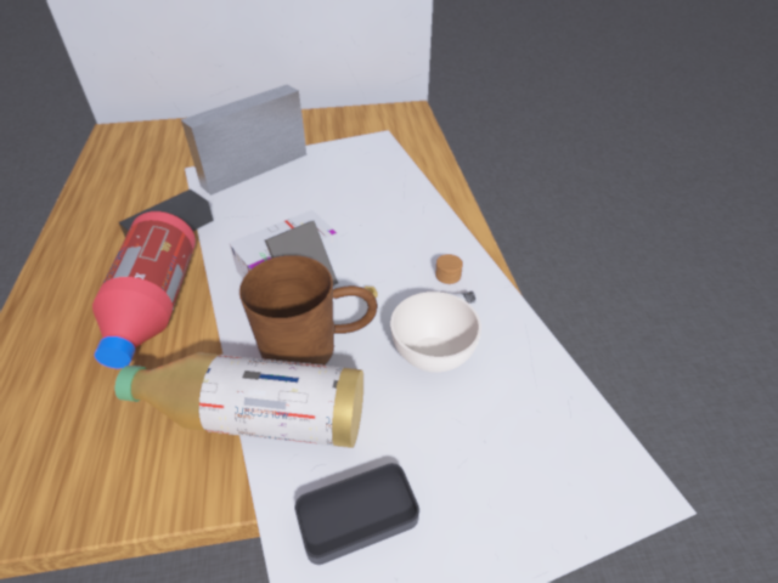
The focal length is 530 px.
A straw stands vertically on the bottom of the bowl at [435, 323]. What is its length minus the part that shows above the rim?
4.2 centimeters.
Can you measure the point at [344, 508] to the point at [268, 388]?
11.0 centimeters.
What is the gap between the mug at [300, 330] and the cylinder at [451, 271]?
10.8 centimeters.
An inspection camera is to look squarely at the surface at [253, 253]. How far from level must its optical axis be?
90 degrees.
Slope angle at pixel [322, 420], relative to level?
55 degrees.
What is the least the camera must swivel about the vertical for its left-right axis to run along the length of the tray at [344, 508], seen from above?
21 degrees.
